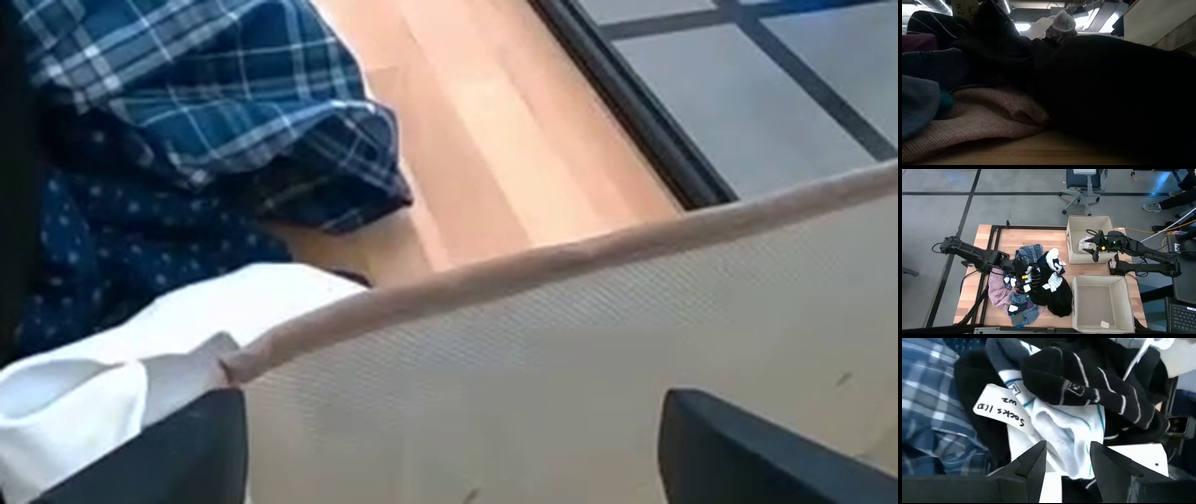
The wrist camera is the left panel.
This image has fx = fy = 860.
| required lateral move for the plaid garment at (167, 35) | left |
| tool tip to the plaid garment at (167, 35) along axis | 32 centimeters |
